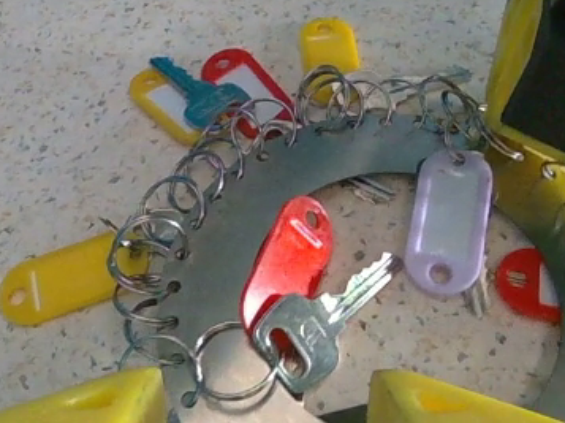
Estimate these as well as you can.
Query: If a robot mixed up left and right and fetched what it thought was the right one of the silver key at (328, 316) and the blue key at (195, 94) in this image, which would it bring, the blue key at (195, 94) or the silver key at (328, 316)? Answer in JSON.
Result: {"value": "the blue key"}
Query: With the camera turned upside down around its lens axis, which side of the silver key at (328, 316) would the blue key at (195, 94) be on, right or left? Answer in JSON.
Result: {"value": "right"}
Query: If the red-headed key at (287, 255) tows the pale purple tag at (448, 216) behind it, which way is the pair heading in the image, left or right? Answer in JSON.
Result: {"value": "left"}
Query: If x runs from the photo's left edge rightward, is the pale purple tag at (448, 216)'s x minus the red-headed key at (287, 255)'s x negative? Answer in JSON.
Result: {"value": "no"}
